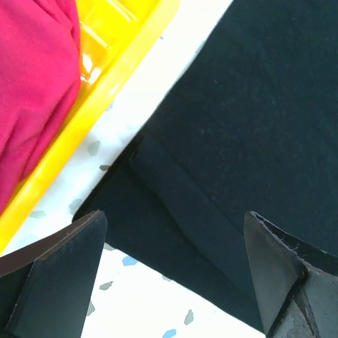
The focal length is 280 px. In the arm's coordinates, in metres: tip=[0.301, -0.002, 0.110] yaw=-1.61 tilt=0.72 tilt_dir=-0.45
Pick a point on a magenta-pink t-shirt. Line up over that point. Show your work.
Magenta-pink t-shirt: pixel (8, 92)
Going straight down, the gripper lands at: (140, 178)
Offset right in the picture: about -0.082 m
Offset up in the picture: about 0.066 m
Picture right, in the arm's axes = (cos(yaw), sin(yaw)) = (cos(-1.61), sin(-1.61)) = (-0.039, -0.999)
Picture up, in the arm's axes = (-sin(yaw), cos(yaw)) = (0.999, -0.039)
Move = offset right * picture right + offset up * picture up = -0.082 * (-0.039, -0.999) + 0.066 * (0.999, -0.039) = (0.069, 0.079) m
New position = tip + move = (0.301, -0.002) + (0.069, 0.079) = (0.370, 0.077) m
Distance to move = sqrt(0.069^2 + 0.079^2) = 0.105 m
Already lined up (within 0.02 m)? 0.105 >= 0.02, so no
